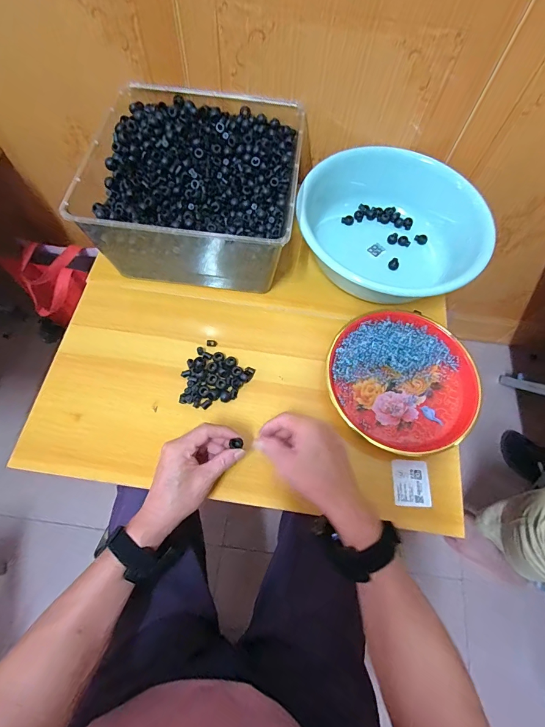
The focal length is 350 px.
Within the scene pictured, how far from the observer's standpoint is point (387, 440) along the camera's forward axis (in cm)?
49.0

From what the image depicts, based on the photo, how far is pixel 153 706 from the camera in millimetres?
337

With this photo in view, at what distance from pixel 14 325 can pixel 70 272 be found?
1.182 feet

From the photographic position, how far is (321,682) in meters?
0.426

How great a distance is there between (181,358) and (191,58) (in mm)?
444

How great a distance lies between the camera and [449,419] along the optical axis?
1.660 ft

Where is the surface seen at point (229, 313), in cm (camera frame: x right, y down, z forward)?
(-6.8, -8.0, 55.9)

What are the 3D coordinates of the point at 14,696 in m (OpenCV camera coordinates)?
(-0.216, 0.278, 0.294)

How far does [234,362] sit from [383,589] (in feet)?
1.088

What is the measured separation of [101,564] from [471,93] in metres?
0.781

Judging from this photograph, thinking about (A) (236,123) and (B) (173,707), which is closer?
(B) (173,707)

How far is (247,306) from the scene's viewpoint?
1.856ft

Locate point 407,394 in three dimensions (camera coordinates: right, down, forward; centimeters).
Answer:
(19.8, 4.6, 51.8)

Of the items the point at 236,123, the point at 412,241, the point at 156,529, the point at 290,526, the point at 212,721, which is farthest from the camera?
the point at 412,241

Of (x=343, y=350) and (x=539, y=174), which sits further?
(x=539, y=174)

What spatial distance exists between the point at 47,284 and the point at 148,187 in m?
0.425

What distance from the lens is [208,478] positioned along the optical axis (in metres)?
0.413

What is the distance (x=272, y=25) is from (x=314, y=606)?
0.769 m

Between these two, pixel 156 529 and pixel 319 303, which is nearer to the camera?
pixel 156 529

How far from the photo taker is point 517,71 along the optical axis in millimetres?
485

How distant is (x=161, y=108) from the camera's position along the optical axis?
1.820 ft

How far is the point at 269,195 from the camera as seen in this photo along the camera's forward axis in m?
0.564

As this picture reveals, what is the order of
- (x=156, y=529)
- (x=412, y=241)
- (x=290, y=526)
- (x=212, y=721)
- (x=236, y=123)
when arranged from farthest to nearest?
(x=412, y=241) → (x=236, y=123) → (x=290, y=526) → (x=156, y=529) → (x=212, y=721)
